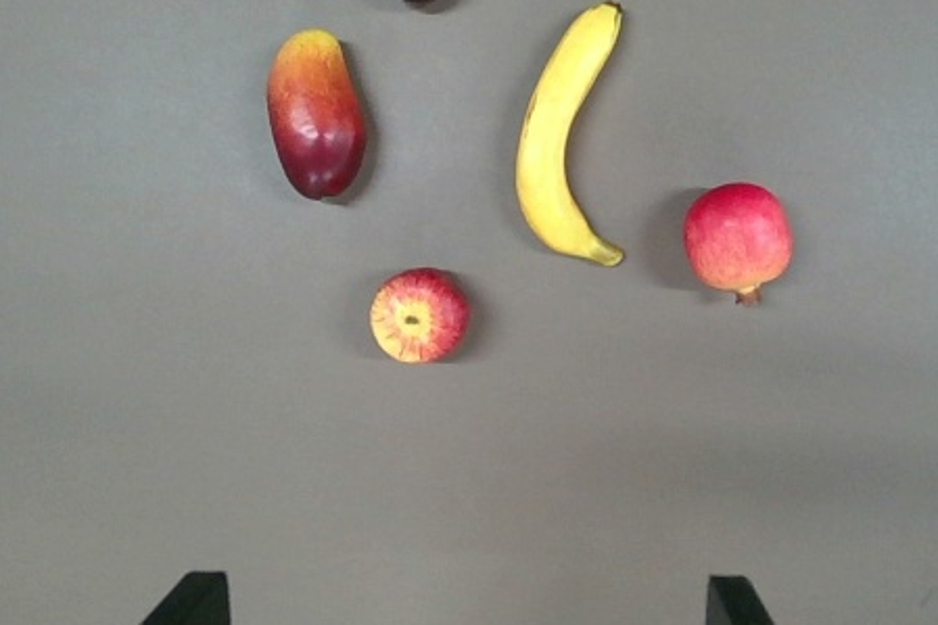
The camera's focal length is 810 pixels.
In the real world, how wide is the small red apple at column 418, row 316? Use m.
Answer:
0.07 m.
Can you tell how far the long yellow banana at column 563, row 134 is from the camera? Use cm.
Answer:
59 cm.
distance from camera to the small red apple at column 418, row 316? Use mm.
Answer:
579 mm.
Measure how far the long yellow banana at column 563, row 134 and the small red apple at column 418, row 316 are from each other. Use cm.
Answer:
17 cm.
